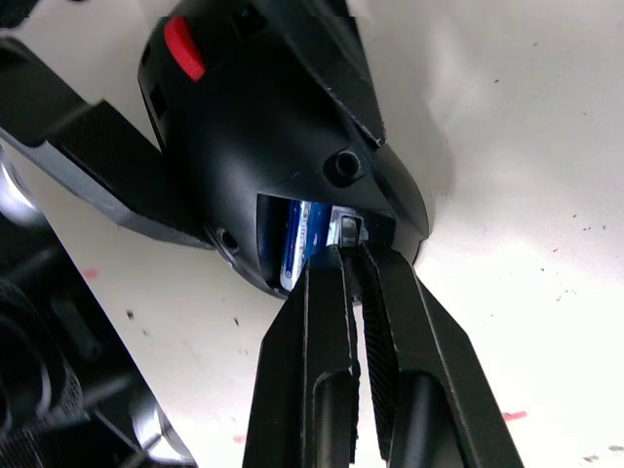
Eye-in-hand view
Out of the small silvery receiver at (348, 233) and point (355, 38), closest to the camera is point (355, 38).
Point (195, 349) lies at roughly 0.154 m from the camera.
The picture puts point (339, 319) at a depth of 0.066 m.
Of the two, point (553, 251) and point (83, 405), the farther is point (83, 405).
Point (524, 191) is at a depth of 0.104 m.
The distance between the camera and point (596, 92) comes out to 0.094 m.
